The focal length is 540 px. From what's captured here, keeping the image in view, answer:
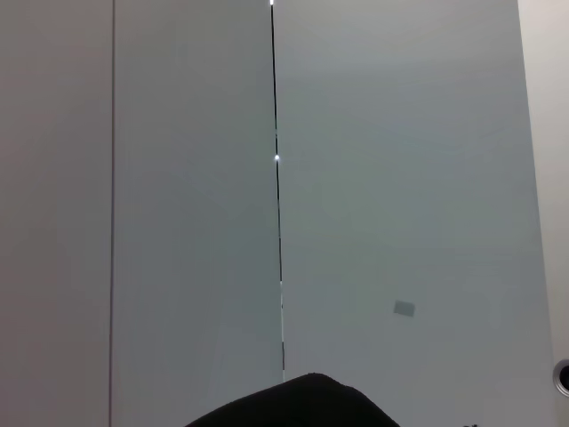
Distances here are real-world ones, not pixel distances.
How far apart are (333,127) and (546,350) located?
478 mm

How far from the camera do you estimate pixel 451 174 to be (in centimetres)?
86.4

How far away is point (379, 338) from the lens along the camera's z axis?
2.854 ft

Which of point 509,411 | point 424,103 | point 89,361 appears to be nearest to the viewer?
point 89,361

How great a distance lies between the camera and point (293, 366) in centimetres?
91.3

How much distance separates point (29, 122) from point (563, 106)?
61.79 inches

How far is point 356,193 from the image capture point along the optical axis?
0.915 meters

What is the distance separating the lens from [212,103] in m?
0.779

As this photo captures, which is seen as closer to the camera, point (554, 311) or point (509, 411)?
point (509, 411)

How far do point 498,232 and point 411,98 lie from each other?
259 millimetres

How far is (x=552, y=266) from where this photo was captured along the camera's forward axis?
1.759 metres

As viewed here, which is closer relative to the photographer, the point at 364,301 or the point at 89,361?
the point at 89,361

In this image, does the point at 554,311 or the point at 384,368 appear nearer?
the point at 384,368

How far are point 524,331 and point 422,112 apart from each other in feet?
1.221

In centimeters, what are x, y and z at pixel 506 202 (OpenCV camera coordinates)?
(34.6, -2.1, 83.0)

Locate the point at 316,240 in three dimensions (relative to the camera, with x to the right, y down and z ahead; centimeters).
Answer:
(6.6, 4.2, 92.9)

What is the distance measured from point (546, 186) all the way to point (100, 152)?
1596mm

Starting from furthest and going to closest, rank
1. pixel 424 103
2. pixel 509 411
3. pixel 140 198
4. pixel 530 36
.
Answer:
1. pixel 530 36
2. pixel 424 103
3. pixel 509 411
4. pixel 140 198

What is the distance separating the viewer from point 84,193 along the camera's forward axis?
0.527m

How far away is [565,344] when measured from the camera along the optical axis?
171.6cm

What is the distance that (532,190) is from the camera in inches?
32.35

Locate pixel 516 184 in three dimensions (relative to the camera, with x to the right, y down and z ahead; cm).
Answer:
(36.0, -4.8, 82.9)

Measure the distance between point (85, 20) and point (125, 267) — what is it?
0.256 metres
